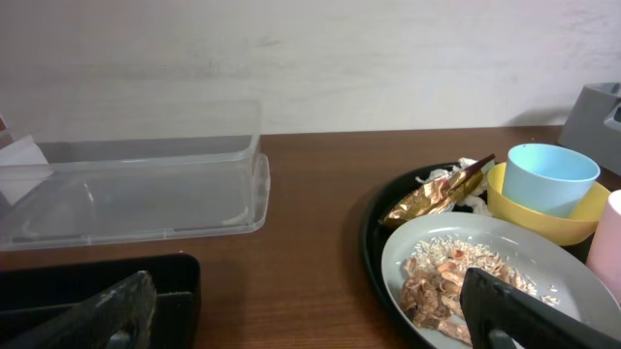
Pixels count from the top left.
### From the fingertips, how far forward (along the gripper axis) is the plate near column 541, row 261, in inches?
It's 6.9 inches.

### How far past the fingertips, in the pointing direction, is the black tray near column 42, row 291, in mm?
Still 135 millimetres.

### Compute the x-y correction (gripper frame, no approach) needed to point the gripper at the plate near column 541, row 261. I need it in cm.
The sideways and vertical offset from the gripper's axis to the plate near column 541, row 261 is 23.4 centimetres to the right and 14.5 centimetres down.

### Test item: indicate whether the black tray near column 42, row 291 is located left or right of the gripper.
I'm going with left.

